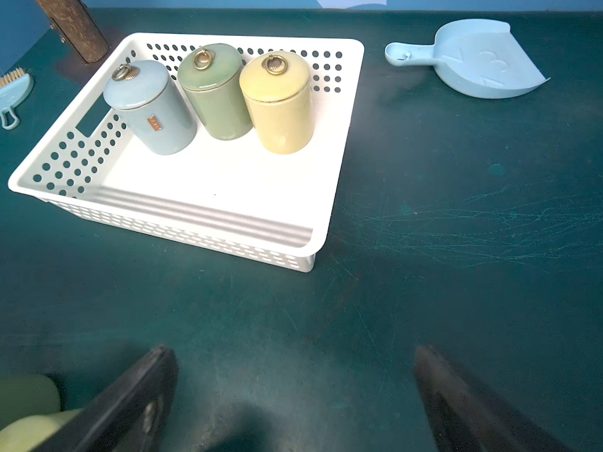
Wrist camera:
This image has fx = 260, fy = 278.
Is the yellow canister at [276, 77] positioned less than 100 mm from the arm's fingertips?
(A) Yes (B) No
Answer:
(B) No
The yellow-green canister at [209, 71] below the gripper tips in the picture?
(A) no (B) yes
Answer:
(A) no
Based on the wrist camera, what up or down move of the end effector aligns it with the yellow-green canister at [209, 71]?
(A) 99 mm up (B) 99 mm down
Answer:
(A) 99 mm up
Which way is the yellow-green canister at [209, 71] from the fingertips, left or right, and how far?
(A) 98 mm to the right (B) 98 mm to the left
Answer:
(B) 98 mm to the left
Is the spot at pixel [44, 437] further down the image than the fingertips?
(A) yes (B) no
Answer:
(A) yes
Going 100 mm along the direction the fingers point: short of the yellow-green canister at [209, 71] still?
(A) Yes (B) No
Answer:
(A) Yes
